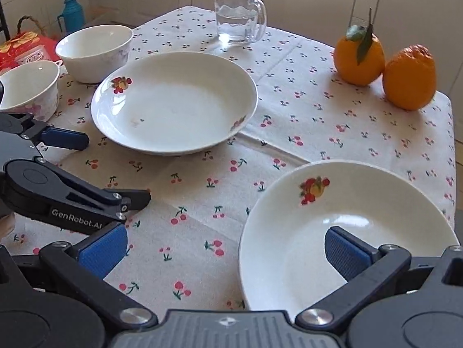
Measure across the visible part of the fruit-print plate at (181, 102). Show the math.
True size ≈ 17.5 cm
Edge pixels: (91, 114), (257, 93)
Size in the image = √((257 - 91)² + (114 - 93)²) = 167 px
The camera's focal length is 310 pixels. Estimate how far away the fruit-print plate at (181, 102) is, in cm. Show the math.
Distance = focal length × true size / size in the image = 310 × 17.5 / 167 = 32.5 cm
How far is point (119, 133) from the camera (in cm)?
30.8
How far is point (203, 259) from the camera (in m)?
0.225
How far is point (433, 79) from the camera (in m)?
0.329
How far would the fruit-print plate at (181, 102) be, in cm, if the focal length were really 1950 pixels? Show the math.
Distance = focal length × true size / size in the image = 1950 × 17.5 / 167 = 204.3 cm
